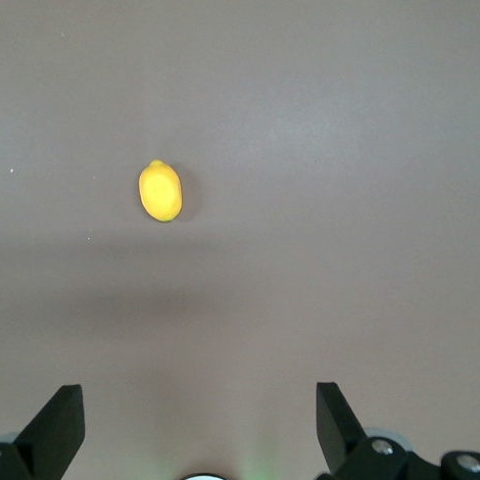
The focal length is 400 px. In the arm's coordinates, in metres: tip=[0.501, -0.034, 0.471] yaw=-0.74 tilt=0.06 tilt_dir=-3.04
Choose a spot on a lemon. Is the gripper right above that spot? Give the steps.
Lemon: pixel (160, 196)
Spot straight below the gripper: (227, 236)
Error right in the picture ≈ -0.095 m
Error up in the picture ≈ 0.067 m
Picture right, in the arm's axes = (cos(yaw), sin(yaw)) = (cos(-0.74), sin(-0.74)) = (0.738, -0.674)
Picture up, in the arm's axes = (-sin(yaw), cos(yaw)) = (0.674, 0.738)
Move = error right × picture right + error up × picture up = -0.095 × (0.738, -0.674) + 0.067 × (0.674, 0.738) = (-0.025, 0.113) m
Goal = tip + move = (0.501, -0.034) + (-0.025, 0.113) = (0.476, 0.079) m
Distance to move = √((-0.025)² + 0.113²) = 0.116 m
Lined up (within 0.02 m)? 0.116 ≥ 0.02, so no
